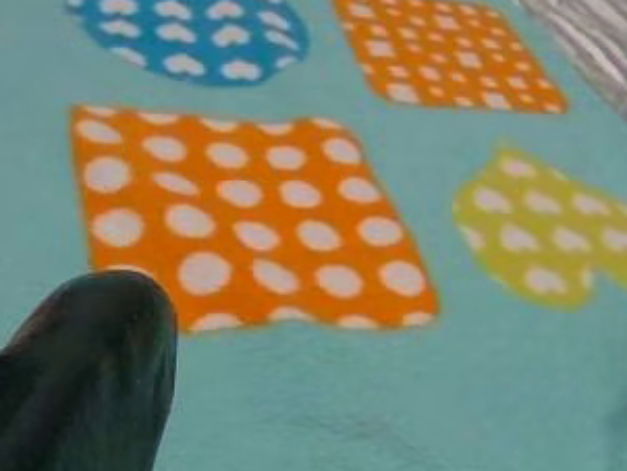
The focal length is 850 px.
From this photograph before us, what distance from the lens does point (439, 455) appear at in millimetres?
281

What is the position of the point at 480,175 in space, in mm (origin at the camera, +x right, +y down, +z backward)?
(87, -31, -432)

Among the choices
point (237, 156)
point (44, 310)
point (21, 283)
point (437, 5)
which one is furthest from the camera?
point (437, 5)

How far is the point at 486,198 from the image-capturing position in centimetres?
41.6

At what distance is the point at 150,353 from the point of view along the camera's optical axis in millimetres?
94

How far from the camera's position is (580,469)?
289 mm

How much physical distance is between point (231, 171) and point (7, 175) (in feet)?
0.300

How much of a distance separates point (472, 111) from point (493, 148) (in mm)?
36

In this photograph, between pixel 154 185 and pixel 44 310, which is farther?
pixel 154 185

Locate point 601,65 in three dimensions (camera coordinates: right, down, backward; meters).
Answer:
(0.205, -0.121, -0.591)

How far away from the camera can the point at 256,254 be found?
34.1cm

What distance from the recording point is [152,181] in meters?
0.361

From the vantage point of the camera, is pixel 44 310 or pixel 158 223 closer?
pixel 44 310

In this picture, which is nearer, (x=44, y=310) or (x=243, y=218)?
(x=44, y=310)

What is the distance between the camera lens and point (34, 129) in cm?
36.8

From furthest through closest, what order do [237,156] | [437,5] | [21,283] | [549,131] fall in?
[437,5], [549,131], [237,156], [21,283]

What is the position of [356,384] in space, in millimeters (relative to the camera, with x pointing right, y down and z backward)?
(15, 53, -298)

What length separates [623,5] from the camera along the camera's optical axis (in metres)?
0.707

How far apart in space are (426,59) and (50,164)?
0.834 ft

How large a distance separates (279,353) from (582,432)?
4.57 inches

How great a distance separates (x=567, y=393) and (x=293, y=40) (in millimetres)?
266

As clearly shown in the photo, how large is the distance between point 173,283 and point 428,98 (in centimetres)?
22.4

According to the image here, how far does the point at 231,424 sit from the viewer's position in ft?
0.895
